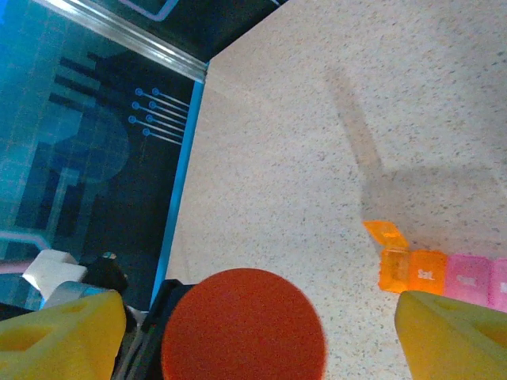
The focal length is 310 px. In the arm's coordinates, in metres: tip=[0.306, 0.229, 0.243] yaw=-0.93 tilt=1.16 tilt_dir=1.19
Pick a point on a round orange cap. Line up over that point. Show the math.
Round orange cap: pixel (244, 328)
Going straight down, the gripper lands at: (266, 308)
Error right in the picture ≈ -0.005 m
Error up in the picture ≈ -0.005 m
Picture right, in the arm's axes = (cos(yaw), sin(yaw)) = (cos(-0.93), sin(-0.93)) = (0.598, -0.802)
Picture up, in the arm's axes = (-sin(yaw), cos(yaw)) = (0.802, 0.598)
Move = error right × picture right + error up × picture up = -0.005 × (0.598, -0.802) + (-0.005) × (0.802, 0.598) = (-0.007, 0.001) m
New position = tip + move = (0.306, 0.229) + (-0.007, 0.001) = (0.299, 0.230) m
Length of the move = √((-0.007)² + 0.001²) = 0.007 m
Lined up to begin with (within 0.02 m)? 0.007 < 0.02, so yes
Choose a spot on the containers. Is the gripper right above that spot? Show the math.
Containers: pixel (443, 273)
Going straight down, the gripper lands at: (266, 308)
Error right in the picture ≈ -0.021 m, ignoring height (the point only appears right of the landing spot because of the viewpoint)
Error up in the picture ≈ 0.037 m
Picture right, in the arm's axes = (cos(yaw), sin(yaw)) = (cos(-0.93), sin(-0.93)) = (0.598, -0.802)
Picture up, in the arm's axes = (-sin(yaw), cos(yaw)) = (0.802, 0.598)
Move = error right × picture right + error up × picture up = -0.021 × (0.598, -0.802) + 0.037 × (0.802, 0.598) = (0.017, 0.039) m
New position = tip + move = (0.306, 0.229) + (0.017, 0.039) = (0.323, 0.268) m
Length of the move = √(0.017² + 0.039²) = 0.043 m
Lined up (within 0.02 m)? 0.043 ≥ 0.02, so no
